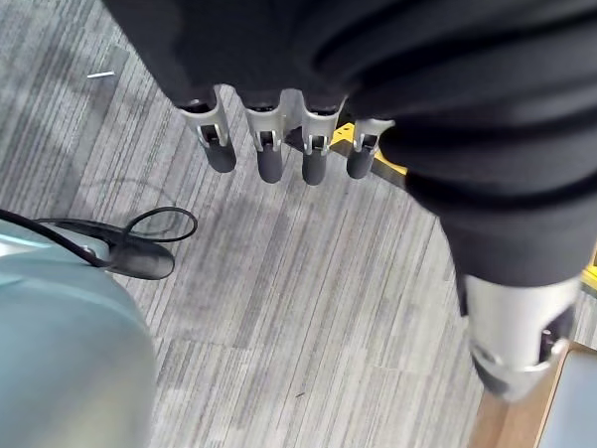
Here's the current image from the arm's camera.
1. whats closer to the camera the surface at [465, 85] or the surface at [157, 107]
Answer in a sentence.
The nearer to the camera, of the surface at [465, 85] and the surface at [157, 107], is the surface at [465, 85].
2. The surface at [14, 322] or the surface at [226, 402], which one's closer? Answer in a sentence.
Between the surface at [226, 402] and the surface at [14, 322], the one closer to the camera is the surface at [14, 322].
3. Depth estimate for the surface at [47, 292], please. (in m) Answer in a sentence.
Seen from the camera, the surface at [47, 292] lies at a depth of 0.160 m.
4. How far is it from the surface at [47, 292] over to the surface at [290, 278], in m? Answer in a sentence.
From the surface at [47, 292] to the surface at [290, 278] it is 0.563 m.
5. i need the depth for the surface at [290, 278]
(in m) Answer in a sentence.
The surface at [290, 278] appears at a camera distance of 0.705 m.
